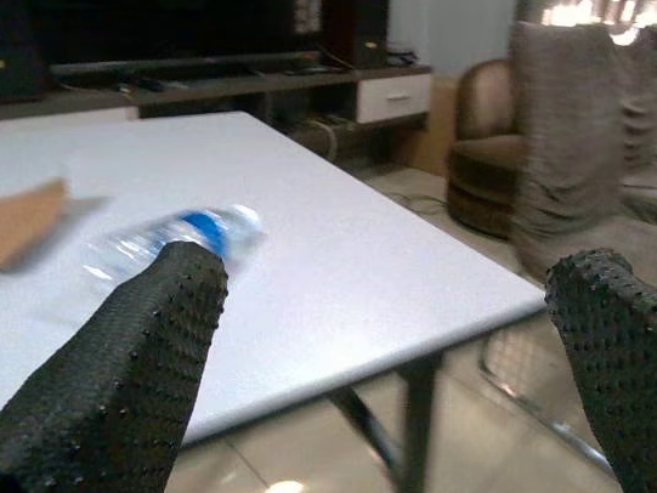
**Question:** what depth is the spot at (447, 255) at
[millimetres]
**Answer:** 443

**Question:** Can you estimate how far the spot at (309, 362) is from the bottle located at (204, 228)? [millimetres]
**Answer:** 140

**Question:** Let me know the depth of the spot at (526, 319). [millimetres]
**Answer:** 388

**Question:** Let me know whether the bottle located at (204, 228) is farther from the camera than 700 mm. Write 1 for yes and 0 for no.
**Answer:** 0

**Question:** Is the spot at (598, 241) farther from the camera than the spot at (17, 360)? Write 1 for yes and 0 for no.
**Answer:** 1

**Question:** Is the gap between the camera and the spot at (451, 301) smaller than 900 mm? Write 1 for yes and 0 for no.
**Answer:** 1

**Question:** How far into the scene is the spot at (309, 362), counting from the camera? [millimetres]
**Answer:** 314

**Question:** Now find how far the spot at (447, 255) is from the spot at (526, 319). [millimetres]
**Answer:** 90

